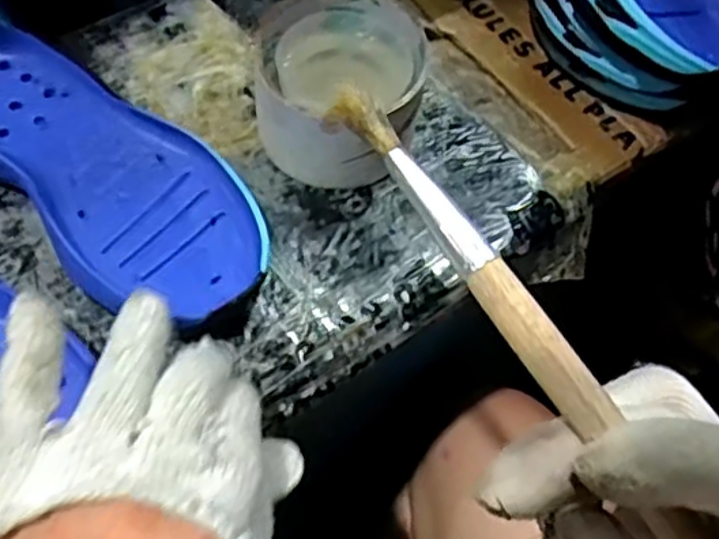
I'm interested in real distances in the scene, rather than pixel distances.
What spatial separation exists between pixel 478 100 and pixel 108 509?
11.90 inches

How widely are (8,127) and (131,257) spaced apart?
92 millimetres

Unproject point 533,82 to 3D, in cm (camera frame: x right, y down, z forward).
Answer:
(9.5, -10.3, 44.8)

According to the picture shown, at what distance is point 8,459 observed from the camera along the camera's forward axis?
238 millimetres

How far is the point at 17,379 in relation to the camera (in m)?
0.247

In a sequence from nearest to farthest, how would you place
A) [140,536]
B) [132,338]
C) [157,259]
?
[140,536] < [132,338] < [157,259]

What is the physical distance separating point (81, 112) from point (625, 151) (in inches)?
11.00

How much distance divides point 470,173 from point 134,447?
23.2cm

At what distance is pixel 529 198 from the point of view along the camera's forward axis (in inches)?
15.92

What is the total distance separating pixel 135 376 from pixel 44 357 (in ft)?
0.098

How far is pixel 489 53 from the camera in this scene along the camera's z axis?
45.5 cm

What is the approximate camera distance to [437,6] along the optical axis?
46.6cm

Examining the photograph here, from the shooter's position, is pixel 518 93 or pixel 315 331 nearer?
pixel 315 331

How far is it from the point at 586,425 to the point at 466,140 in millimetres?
248

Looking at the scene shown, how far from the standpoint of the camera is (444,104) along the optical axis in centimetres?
42.7

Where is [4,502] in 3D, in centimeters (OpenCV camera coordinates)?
(-10.5, 6.9, 23.2)

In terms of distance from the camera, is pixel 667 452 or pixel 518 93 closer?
pixel 667 452

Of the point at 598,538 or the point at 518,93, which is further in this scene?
the point at 518,93

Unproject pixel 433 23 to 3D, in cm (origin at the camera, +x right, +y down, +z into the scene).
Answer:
(4.2, -13.8, 45.7)

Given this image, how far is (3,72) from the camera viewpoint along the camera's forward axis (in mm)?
386

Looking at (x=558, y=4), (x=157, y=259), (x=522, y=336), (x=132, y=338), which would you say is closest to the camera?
(x=522, y=336)

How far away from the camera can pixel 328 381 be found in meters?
0.357

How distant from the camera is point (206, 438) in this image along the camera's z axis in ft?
0.847
